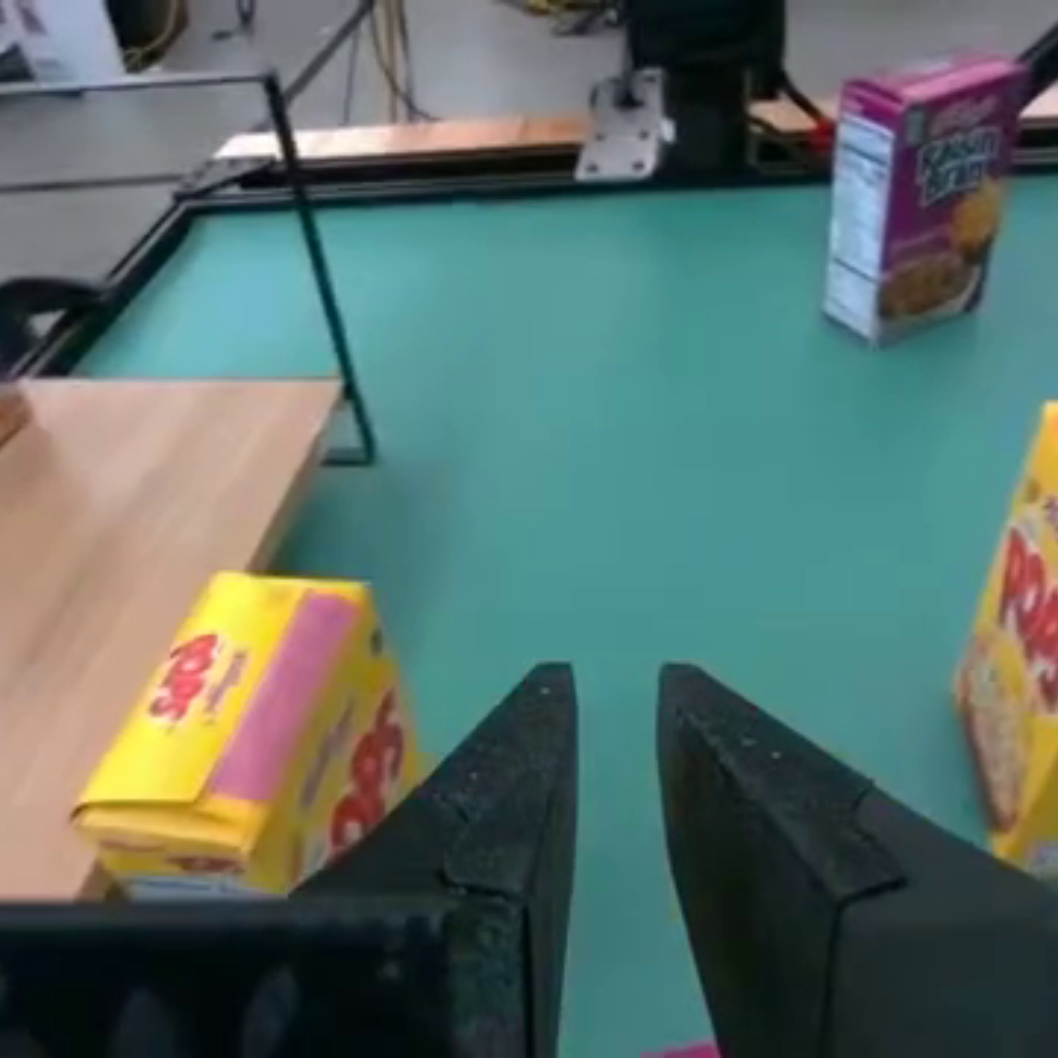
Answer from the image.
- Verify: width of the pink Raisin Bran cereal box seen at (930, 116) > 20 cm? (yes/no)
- no
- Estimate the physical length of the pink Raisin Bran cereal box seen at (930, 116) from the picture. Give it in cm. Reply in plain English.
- Maybe 12 cm.
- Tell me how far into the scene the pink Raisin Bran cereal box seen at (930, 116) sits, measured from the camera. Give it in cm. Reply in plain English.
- About 41 cm from the camera.
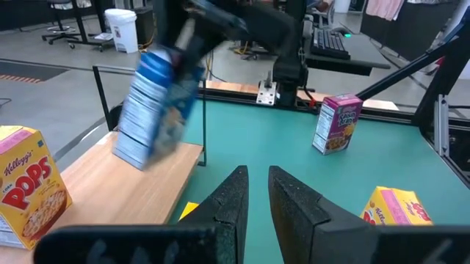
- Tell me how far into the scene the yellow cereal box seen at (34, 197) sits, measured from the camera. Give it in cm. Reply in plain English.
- About 27 cm from the camera.
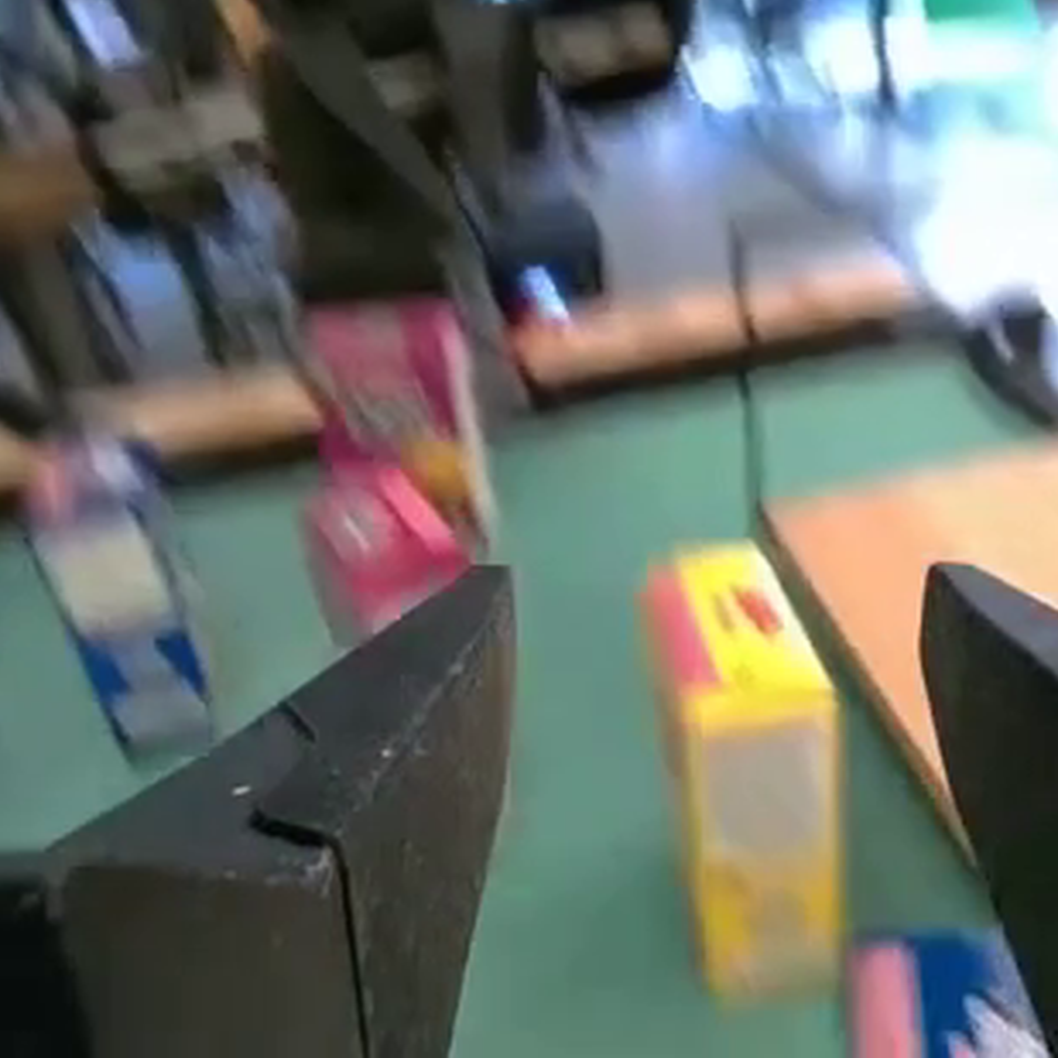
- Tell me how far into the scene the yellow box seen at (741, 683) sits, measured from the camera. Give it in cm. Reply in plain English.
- About 30 cm from the camera.
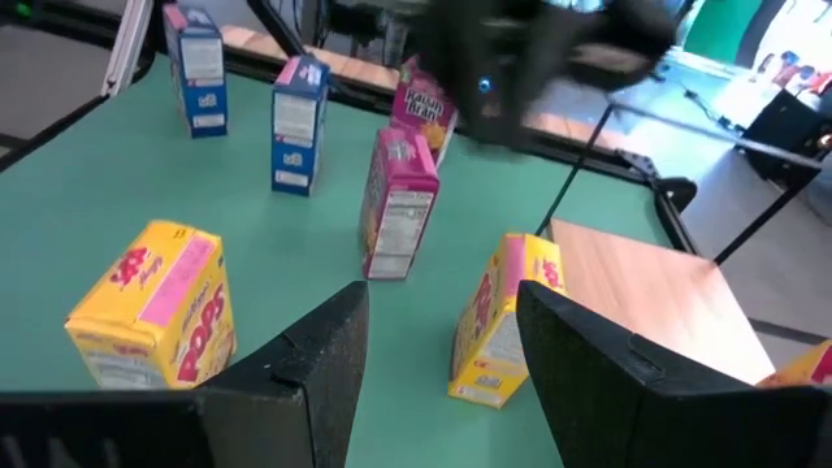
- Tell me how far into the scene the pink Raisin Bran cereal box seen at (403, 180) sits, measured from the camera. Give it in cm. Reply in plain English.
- About 32 cm from the camera.
